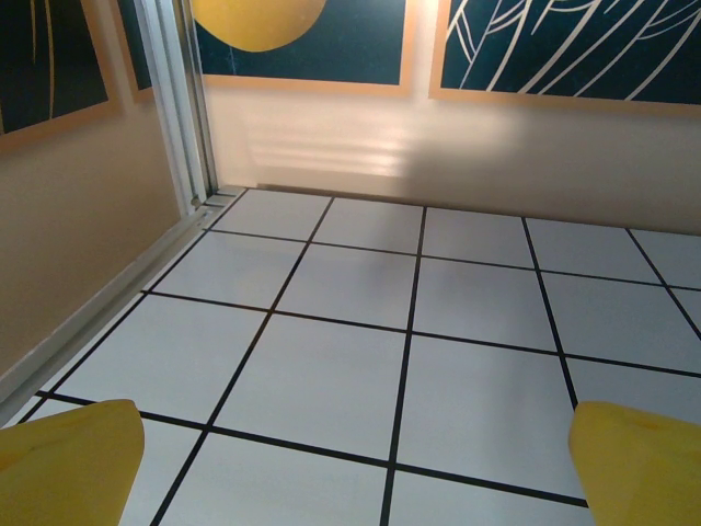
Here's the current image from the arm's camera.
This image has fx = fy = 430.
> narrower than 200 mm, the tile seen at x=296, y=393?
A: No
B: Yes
B
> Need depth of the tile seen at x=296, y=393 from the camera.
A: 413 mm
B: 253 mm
B
